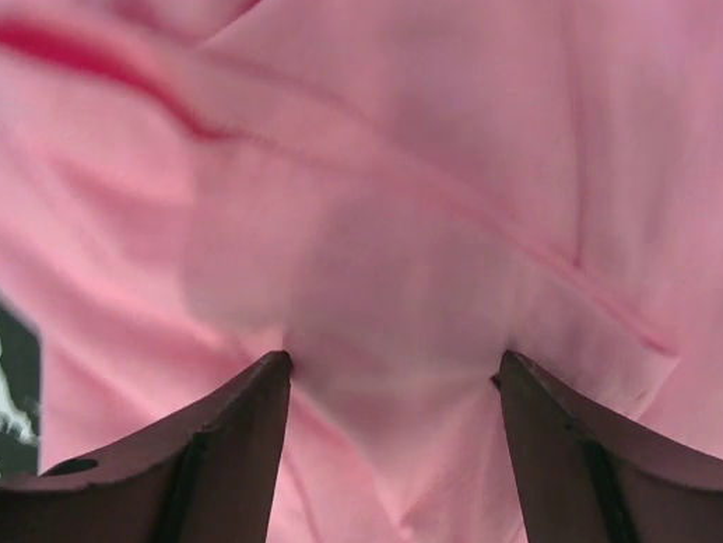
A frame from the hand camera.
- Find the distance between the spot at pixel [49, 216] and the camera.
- 0.153 meters
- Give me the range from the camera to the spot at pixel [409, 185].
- 0.139 meters
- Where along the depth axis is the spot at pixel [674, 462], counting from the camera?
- 0.071 meters
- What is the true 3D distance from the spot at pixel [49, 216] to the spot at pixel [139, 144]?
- 0.034 meters
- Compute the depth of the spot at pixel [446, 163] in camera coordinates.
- 0.137 meters
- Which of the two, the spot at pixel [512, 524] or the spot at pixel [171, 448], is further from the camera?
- The spot at pixel [512, 524]
